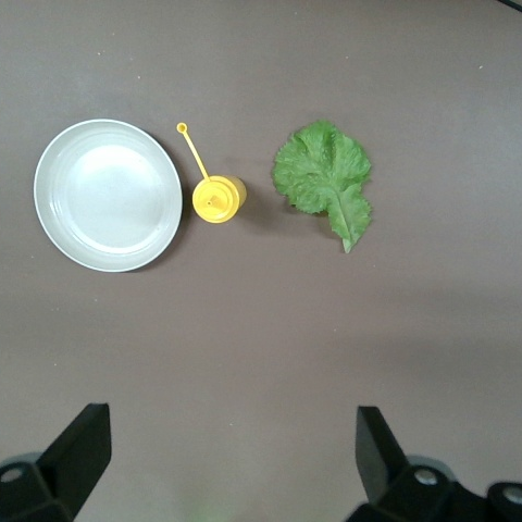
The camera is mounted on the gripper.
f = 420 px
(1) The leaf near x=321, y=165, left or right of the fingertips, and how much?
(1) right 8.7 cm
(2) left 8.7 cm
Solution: (1) right 8.7 cm
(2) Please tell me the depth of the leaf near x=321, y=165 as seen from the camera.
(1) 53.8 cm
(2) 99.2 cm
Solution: (1) 53.8 cm
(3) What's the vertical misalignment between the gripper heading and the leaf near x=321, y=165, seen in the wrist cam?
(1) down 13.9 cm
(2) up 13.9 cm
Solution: (2) up 13.9 cm
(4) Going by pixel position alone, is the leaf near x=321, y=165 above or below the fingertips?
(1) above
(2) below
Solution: (1) above
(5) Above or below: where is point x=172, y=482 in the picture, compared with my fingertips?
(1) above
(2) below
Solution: (2) below
